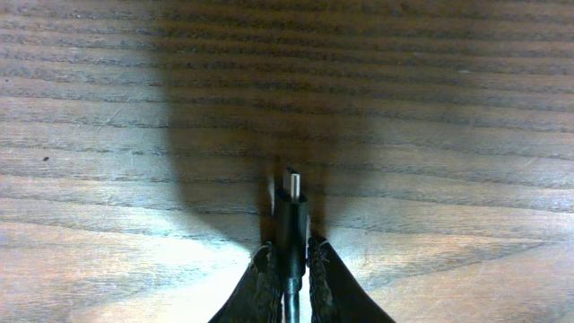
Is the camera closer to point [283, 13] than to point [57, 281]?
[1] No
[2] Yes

[2] Yes

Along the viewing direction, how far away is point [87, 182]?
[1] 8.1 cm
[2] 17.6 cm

[1] 8.1 cm

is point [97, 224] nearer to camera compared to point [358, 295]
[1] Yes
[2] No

[2] No

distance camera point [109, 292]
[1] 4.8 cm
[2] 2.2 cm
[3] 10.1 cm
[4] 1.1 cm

[3] 10.1 cm

